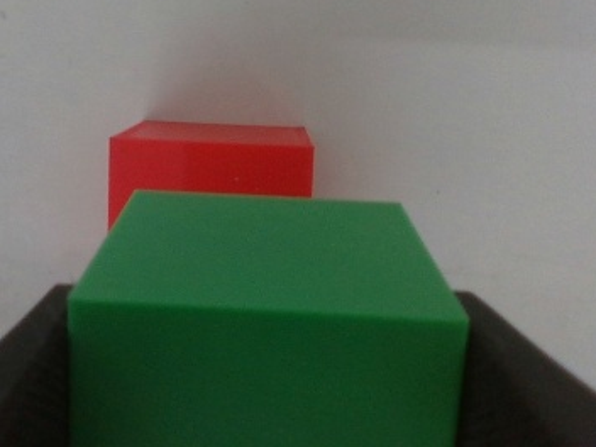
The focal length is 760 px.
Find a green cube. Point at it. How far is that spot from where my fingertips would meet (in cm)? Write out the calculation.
Where the fingertips would meet: at (255, 345), depth ~ 11.9 cm
Green cube: at (271, 322), depth ~ 10.4 cm
Ahead = object depth - fingertip depth = 10.4 - 11.9 = -1.5 cm
Right of the fingertips ~ 0.1 cm
Down from the fingertips ~ -0.7 cm
Distance = sqrt(ahead**2 + right**2 + down**2) = sqrt((-1.5)**2 + 0.1**2 + (-0.7)**2) = 1.7 cm
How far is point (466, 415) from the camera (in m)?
0.10
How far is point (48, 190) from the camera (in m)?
0.24
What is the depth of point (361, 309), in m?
0.11
